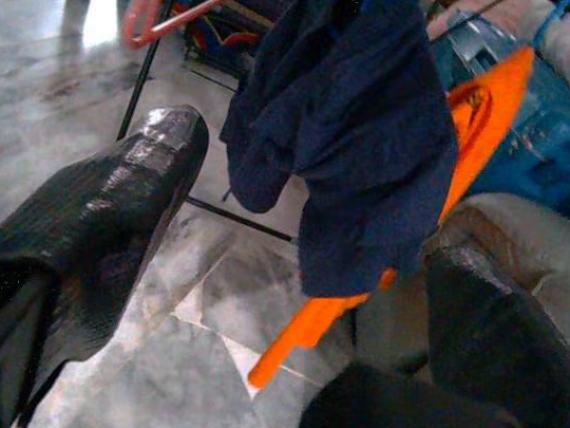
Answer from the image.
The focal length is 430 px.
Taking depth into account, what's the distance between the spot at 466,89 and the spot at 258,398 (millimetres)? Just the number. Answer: 662
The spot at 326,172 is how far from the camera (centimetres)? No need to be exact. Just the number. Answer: 46
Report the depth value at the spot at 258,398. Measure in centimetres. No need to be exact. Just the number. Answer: 83
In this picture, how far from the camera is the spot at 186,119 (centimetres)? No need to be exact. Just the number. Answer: 8
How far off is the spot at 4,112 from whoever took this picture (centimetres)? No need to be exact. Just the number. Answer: 101
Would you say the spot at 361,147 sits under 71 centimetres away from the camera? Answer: yep
